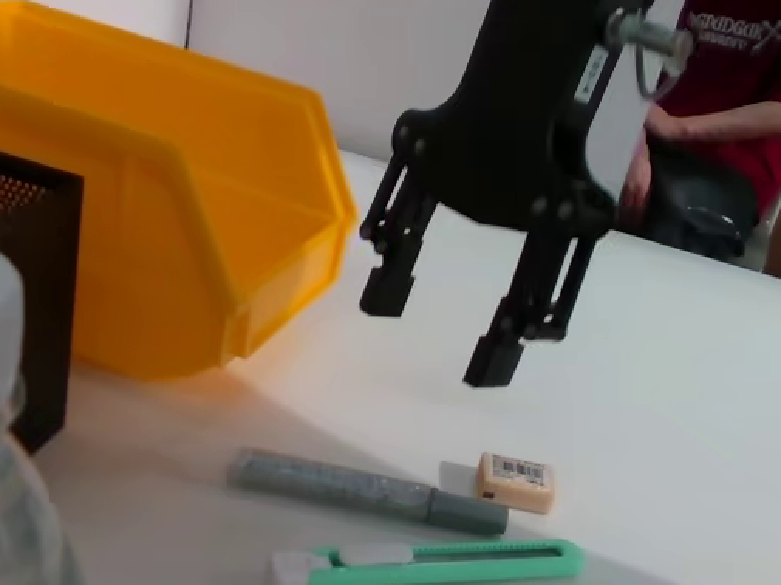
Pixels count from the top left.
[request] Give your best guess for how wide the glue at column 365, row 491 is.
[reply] 0.016 m
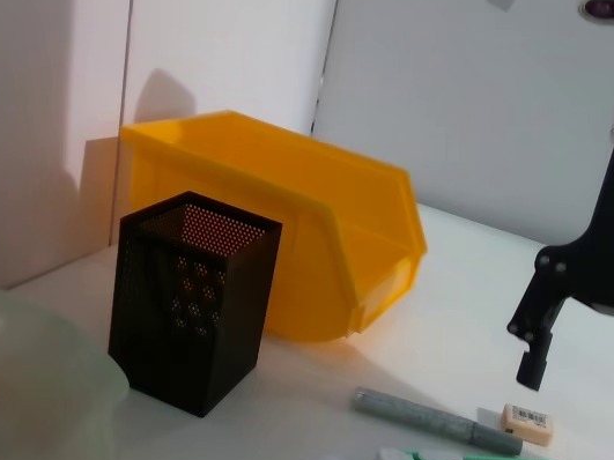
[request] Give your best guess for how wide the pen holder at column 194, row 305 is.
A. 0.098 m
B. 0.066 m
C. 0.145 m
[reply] A. 0.098 m
